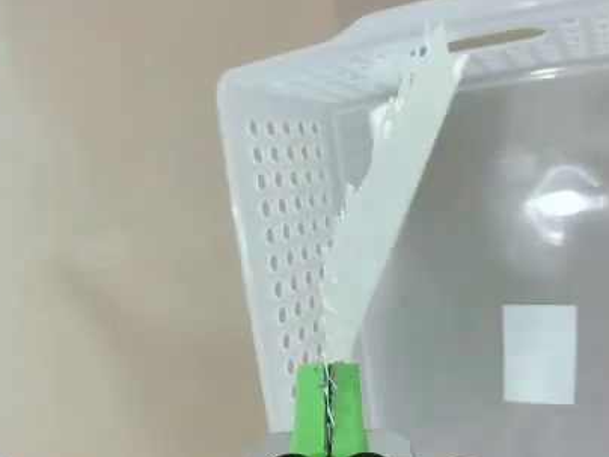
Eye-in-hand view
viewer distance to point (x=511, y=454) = 25 cm
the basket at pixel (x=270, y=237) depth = 24 cm
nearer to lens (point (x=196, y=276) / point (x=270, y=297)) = point (x=270, y=297)
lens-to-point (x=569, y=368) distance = 23 cm
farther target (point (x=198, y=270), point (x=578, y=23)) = point (x=198, y=270)
